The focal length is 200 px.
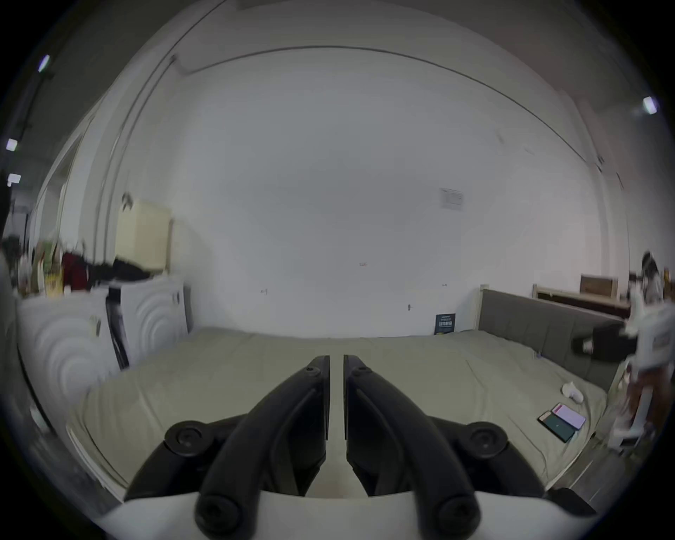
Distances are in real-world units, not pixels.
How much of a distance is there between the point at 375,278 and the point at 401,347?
1.542ft

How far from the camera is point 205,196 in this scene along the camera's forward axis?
4.050 ft

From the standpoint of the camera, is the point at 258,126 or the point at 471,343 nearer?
the point at 471,343

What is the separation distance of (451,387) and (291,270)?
1.090 m

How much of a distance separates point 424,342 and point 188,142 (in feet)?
8.197

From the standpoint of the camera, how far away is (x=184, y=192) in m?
1.225

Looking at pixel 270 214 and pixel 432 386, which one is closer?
pixel 432 386

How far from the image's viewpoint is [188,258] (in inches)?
48.57

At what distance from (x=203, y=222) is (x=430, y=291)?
5.649 ft

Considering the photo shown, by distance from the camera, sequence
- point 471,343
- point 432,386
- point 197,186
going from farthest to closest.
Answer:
point 197,186 → point 471,343 → point 432,386

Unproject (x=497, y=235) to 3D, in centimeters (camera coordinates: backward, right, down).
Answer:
(-131.1, 133.5, -30.0)

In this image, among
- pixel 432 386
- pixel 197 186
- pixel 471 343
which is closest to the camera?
pixel 432 386

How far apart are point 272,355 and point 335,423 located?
608 mm

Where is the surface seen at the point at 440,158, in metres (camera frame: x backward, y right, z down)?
(-1.298, 0.819, -0.902)

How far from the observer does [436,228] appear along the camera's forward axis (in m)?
1.303

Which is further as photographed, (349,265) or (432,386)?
(349,265)

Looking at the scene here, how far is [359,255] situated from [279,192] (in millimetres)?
690

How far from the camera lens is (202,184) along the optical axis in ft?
4.039

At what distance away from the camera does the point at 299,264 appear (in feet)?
4.152

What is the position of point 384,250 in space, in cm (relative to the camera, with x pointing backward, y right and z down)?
(-128.8, 30.9, -13.6)

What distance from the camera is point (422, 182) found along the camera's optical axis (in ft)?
4.254

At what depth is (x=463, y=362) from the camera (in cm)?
82.6

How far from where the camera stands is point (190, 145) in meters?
1.215
